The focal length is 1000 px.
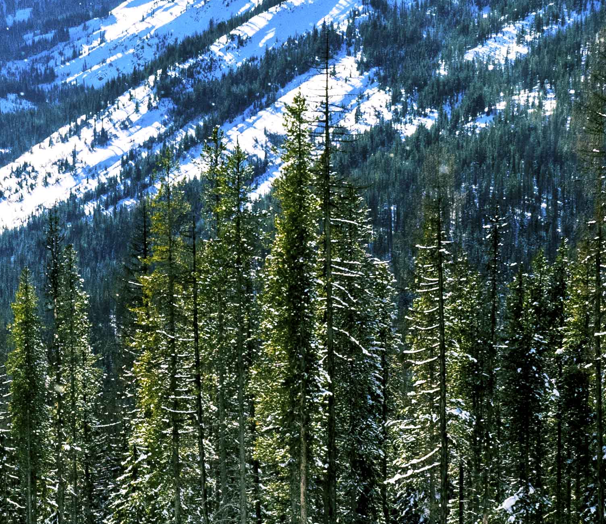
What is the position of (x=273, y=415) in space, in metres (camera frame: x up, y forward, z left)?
(-4.28, 27.56, 0.82)

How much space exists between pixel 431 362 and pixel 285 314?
5998 mm

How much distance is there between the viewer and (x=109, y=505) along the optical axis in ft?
133

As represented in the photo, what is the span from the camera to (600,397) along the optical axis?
27.9 meters

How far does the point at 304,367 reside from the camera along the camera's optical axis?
2700 centimetres

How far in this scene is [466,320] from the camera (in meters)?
35.1

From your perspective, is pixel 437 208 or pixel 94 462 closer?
pixel 437 208

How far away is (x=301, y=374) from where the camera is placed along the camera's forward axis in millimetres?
26898

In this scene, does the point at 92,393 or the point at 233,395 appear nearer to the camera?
the point at 233,395

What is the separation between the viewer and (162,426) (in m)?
31.2

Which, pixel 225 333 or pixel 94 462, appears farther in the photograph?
pixel 94 462

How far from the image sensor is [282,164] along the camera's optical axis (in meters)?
27.6

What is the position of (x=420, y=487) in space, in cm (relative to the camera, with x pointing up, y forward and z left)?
(-803, 3518, -421)

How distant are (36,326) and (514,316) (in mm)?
17369

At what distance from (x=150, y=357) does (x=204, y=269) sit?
12.5 ft

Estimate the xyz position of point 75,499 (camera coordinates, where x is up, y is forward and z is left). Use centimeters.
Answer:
(-891, 3666, 855)

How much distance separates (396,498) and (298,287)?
1402 cm

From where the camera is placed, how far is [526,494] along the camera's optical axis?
36.4 metres

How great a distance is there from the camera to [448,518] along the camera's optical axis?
124 ft

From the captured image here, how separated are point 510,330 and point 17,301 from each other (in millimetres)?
18420

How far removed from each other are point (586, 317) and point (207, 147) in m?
12.9
